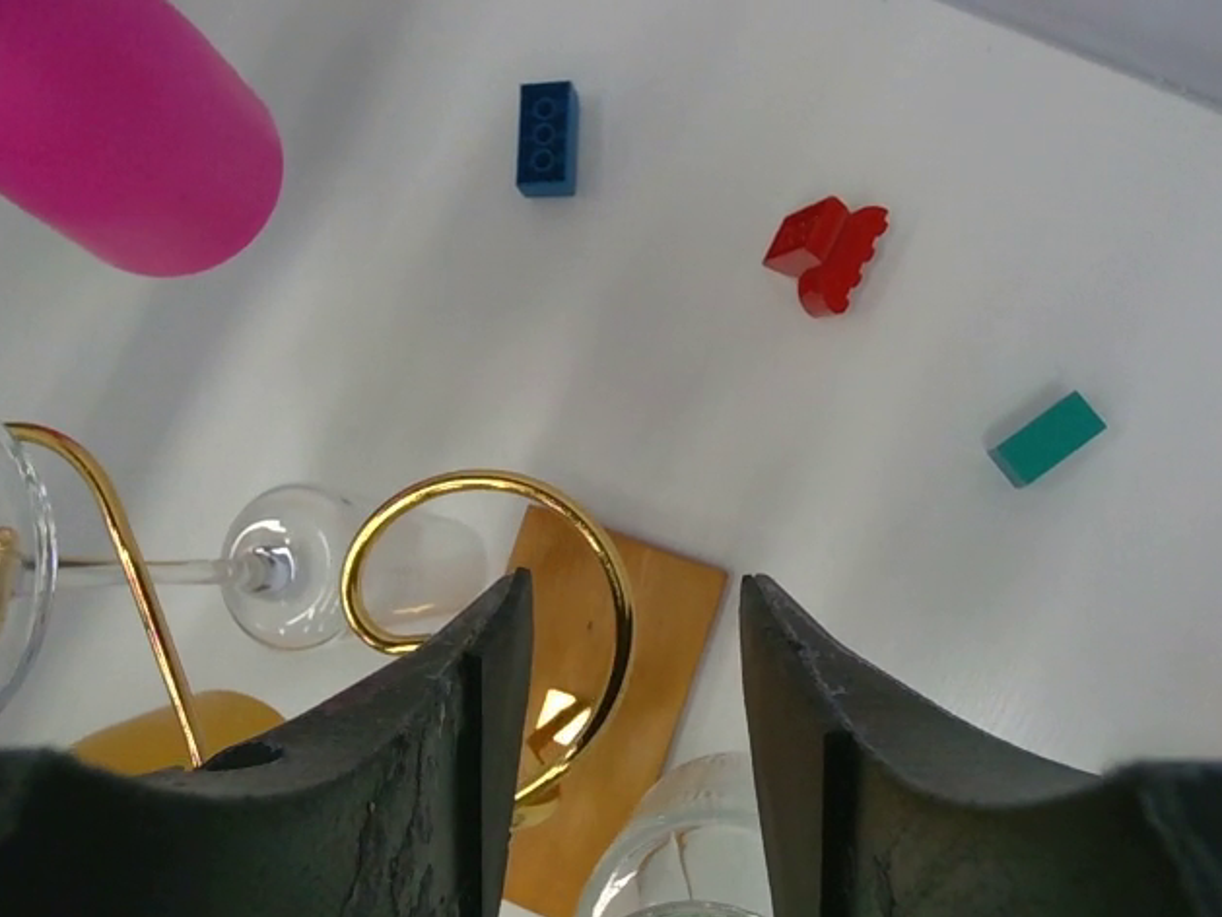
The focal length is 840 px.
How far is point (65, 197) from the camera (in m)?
0.24
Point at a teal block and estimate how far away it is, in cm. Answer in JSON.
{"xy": [1059, 432], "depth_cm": 43.2}
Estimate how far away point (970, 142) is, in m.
0.47
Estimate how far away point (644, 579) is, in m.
0.47
